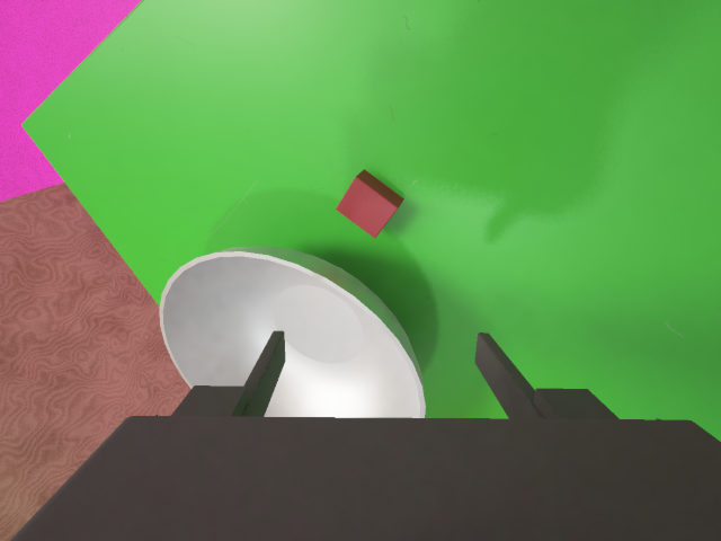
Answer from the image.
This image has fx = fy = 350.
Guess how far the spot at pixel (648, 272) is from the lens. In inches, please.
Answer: 7.3 in
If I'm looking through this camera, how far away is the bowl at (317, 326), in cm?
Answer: 28.1 cm
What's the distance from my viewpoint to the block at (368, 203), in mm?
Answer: 200 mm
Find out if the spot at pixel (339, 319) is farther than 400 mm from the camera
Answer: no
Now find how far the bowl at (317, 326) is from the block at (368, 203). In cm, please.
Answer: 12.1 cm
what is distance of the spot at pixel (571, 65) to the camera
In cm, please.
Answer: 15.4 cm
